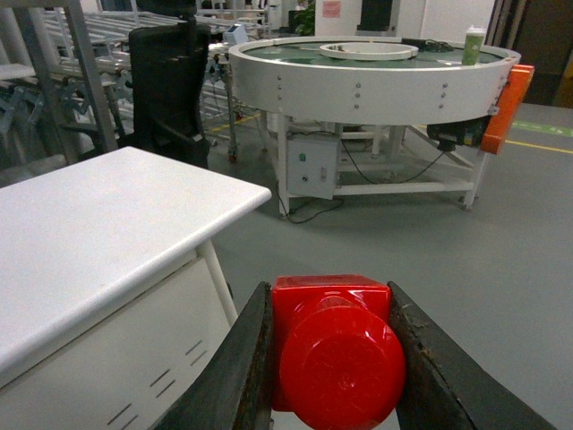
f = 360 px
The distance from the camera to the small glossy red plastic brick @ (332, 345) is 74 millimetres.
The camera depth at the white table @ (98, 225) is 636 millimetres.
The camera is separated from the point at (134, 103) by 1378 millimetres.
From the look of it, the point at (206, 214) is 662 millimetres from the camera.
Between the point at (15, 317) and the point at (202, 51), the one closer to the camera is the point at (15, 317).
The range from the camera to the point at (306, 141) is 1824 millimetres.
